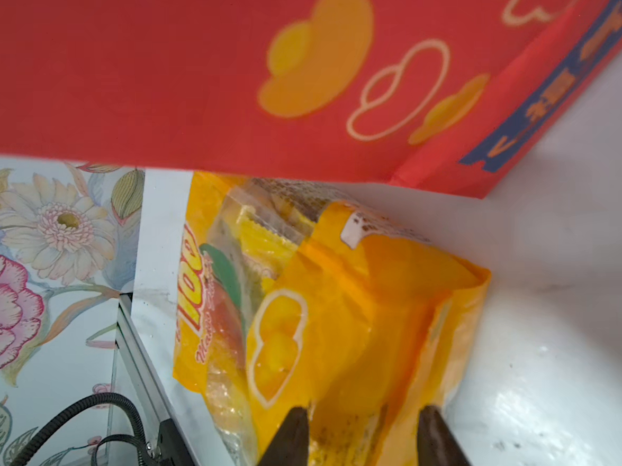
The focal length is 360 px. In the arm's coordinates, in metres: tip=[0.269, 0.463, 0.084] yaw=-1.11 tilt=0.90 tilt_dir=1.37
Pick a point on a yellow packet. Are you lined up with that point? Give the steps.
Yellow packet: pixel (331, 334)
Where the gripper would land, going straight down: (363, 421)
Gap right in the image ≈ -0.013 m
Gap up in the image ≈ 0.020 m
Image right, in the arm's axes = (cos(yaw), sin(yaw)) = (cos(-1.11), sin(-1.11)) = (0.445, -0.896)
Image up, in the arm's axes = (-sin(yaw), cos(yaw)) = (0.896, 0.445)
Move = gap right × image right + gap up × image up = -0.013 × (0.445, -0.896) + 0.020 × (0.896, 0.445) = (0.012, 0.021) m
New position = tip + move = (0.269, 0.463) + (0.012, 0.021) = (0.281, 0.484) m
Length of the move = √(0.012² + 0.021²) = 0.024 m
Lined up (within 0.02 m)? 0.024 ≥ 0.02, so no
